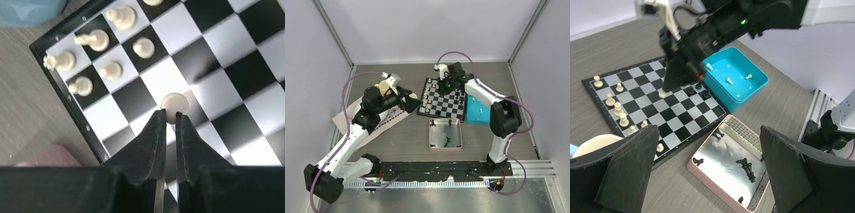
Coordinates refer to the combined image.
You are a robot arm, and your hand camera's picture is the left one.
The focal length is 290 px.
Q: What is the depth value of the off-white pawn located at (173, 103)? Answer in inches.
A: Looks like 6.4 inches.
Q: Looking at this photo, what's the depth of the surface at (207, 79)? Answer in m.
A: Around 0.232 metres.
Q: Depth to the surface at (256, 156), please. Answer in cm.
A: The depth is 23.1 centimetres.
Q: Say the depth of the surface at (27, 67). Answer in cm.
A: It's 29.7 centimetres away.
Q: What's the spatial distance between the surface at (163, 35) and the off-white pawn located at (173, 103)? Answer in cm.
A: Roughly 9.4 centimetres in a straight line.
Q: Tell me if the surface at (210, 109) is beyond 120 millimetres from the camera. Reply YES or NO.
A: YES
